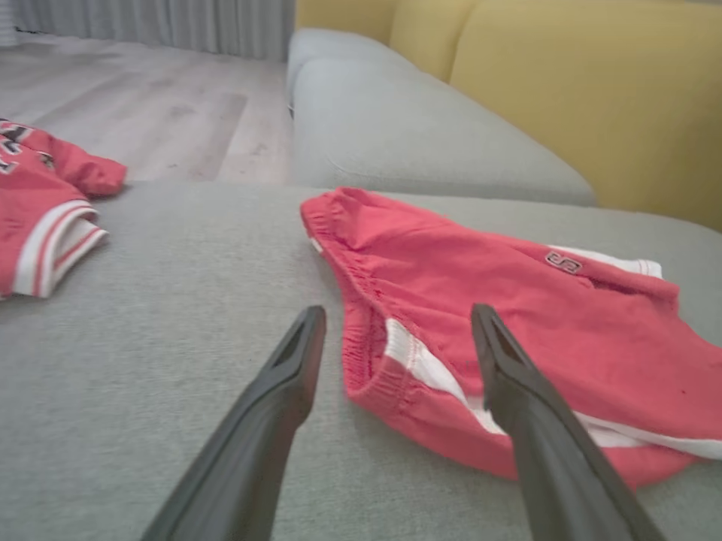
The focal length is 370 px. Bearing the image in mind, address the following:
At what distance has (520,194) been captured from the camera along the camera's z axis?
24.96 inches

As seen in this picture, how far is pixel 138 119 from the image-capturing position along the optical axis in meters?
1.640

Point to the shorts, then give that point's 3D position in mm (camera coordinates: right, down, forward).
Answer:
[553,330], at (125, 39, 225)

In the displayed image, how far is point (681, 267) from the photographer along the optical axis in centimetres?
36.2

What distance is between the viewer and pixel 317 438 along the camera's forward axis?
0.177 metres

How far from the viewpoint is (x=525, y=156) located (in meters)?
0.701

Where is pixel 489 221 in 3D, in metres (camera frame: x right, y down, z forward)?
(0.140, -0.054, 0.390)

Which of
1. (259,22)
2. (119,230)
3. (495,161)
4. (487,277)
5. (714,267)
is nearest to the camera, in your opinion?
(487,277)

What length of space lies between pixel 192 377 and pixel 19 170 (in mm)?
235

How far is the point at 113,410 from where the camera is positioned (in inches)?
7.05

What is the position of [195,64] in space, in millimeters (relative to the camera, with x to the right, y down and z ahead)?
(-1157, -1451, 2718)

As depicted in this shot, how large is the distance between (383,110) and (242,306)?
0.672m

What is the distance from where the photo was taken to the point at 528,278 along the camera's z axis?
9.26 inches

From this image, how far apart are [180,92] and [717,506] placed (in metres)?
2.485

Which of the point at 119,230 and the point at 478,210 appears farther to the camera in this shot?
the point at 478,210

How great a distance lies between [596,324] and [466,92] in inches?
54.53

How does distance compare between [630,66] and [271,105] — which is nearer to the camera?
[630,66]

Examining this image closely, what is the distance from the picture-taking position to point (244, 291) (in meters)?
0.252
